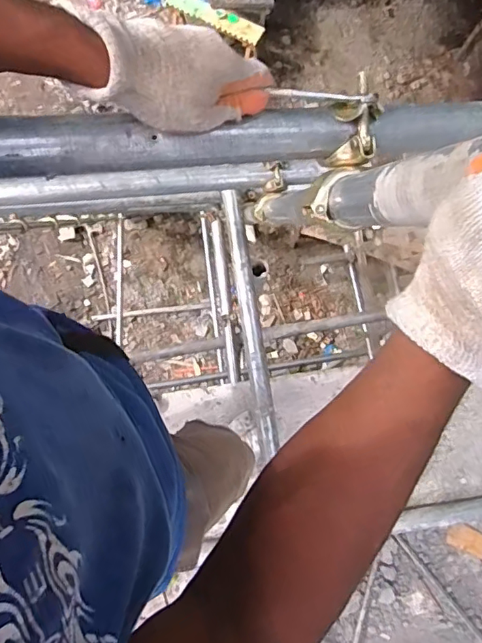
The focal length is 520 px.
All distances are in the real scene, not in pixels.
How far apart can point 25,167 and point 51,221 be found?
8.058 ft

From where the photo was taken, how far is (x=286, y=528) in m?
0.273

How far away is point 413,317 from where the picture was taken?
23.3cm

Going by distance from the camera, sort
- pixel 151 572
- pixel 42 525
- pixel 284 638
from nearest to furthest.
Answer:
1. pixel 42 525
2. pixel 284 638
3. pixel 151 572

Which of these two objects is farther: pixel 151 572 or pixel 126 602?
pixel 151 572

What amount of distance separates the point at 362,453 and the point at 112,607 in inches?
5.80

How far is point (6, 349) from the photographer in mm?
298

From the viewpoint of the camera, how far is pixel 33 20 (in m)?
0.317

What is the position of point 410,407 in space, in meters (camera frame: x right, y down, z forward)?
(0.082, 0.041, 0.247)

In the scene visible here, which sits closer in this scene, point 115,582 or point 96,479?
point 115,582

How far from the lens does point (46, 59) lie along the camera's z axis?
1.079 ft

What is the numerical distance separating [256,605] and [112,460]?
0.474 ft

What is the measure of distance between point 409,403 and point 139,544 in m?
0.195

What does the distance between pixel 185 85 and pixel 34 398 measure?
240mm

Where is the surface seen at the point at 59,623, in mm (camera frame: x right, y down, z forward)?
(-74, 124, 218)

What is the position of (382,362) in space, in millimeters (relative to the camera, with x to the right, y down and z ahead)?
(71, 20, 256)

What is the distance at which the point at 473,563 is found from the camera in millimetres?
1215

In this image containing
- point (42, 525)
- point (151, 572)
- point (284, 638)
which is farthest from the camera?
point (151, 572)

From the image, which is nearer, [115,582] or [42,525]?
[42,525]

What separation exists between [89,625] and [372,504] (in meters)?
0.148

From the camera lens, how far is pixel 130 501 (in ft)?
1.174

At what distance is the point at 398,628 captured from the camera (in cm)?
118.9

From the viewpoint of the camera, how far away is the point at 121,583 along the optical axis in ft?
0.928
